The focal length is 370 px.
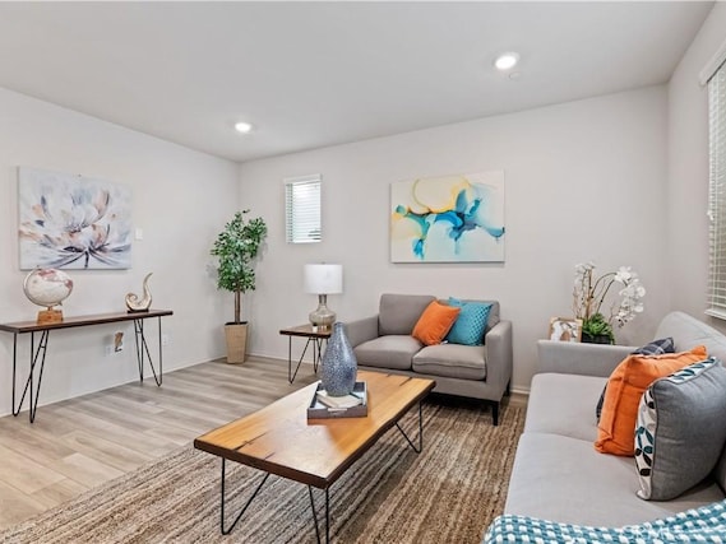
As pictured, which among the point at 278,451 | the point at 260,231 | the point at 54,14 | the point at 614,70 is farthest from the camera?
the point at 260,231

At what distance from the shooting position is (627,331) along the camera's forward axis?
113 inches

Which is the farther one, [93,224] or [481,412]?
[93,224]

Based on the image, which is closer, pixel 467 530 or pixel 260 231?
pixel 467 530

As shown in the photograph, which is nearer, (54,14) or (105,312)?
(54,14)

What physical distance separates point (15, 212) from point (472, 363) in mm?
3686

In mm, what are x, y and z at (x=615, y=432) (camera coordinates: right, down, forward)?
(875, 556, 1245)

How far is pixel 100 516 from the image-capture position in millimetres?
1705

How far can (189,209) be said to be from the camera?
14.2 ft

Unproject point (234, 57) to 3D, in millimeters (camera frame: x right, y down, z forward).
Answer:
(-838, -1403, 2463)

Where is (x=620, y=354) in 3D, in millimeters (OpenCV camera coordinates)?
(1477, 475, 2059)

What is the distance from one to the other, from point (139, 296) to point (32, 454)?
178 cm

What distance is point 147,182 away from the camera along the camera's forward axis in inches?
154

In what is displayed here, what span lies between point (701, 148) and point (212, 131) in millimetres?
3954

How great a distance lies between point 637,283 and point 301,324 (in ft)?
10.9

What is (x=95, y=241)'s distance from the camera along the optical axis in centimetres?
347

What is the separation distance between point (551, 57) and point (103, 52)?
2.89 meters

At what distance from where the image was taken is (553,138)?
310 centimetres

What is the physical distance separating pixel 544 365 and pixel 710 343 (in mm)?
944

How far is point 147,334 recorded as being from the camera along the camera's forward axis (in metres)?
3.94

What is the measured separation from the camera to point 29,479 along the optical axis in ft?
6.65

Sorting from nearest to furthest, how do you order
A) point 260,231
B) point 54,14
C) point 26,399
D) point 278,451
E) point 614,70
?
point 278,451
point 54,14
point 614,70
point 26,399
point 260,231

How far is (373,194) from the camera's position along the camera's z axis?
3960mm
